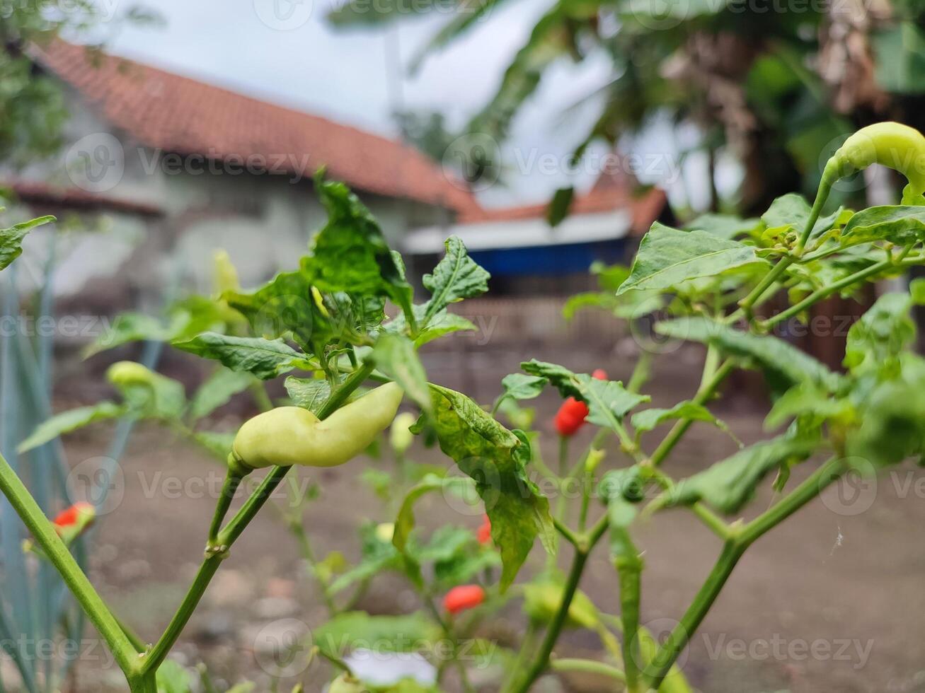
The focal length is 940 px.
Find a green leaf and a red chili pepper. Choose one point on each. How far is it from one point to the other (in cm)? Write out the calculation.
Green leaf: pixel (495, 476), depth ≈ 22.2 cm
Red chili pepper: pixel (575, 411), depth ≈ 36.4 cm
Difference in the image plane ≈ 3.6 cm
Depth difference = 36.4 - 22.2 = 14.2 cm
Distance = √(difference in the image plane² + depth difference²) = √(3.6² + 14.2²) = 14.6 cm
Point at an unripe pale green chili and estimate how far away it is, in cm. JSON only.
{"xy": [313, 433], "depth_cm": 20.0}
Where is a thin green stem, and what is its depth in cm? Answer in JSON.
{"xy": [238, 530], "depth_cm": 21.4}
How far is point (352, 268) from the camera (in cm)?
19.3
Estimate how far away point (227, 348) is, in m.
0.221
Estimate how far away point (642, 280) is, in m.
0.214
